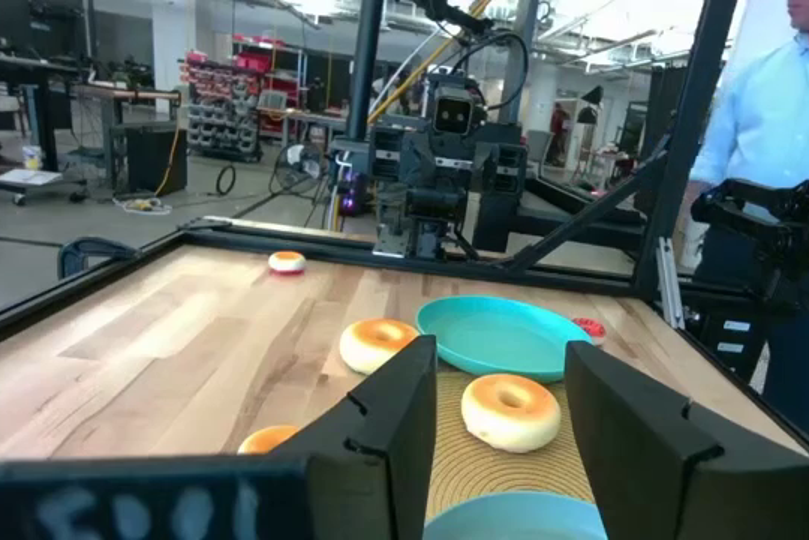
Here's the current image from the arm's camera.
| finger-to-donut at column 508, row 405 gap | 266 millimetres |
